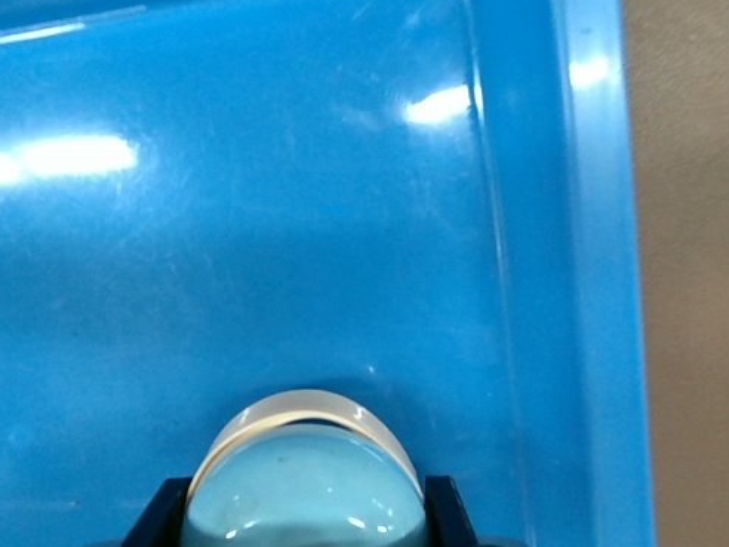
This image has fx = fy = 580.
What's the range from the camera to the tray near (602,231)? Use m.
0.126 m.
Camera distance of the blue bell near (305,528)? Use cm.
11.6 cm.
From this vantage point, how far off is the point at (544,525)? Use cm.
15.7 cm.
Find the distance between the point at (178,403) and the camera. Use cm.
16.1 cm.
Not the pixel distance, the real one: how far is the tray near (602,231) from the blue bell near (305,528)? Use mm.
89 mm.
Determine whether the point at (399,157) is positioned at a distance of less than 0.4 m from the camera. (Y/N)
Y.
